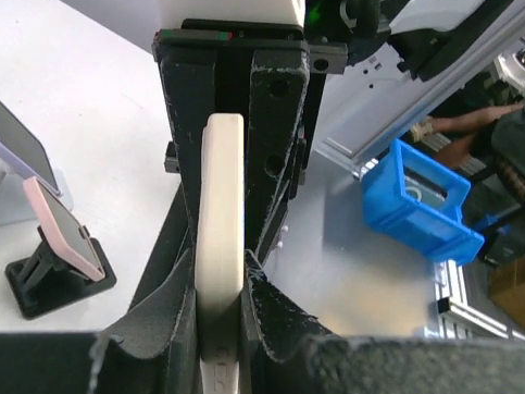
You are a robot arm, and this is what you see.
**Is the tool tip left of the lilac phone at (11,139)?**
no

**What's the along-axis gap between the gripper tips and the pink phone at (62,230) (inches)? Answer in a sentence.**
That'd be 5.1 inches.

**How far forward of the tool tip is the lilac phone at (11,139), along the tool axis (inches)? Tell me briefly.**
Roughly 8.7 inches ahead of the tips.

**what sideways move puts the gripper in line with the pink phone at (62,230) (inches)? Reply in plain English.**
5.3 inches to the left to line up with the pink phone at (62,230).

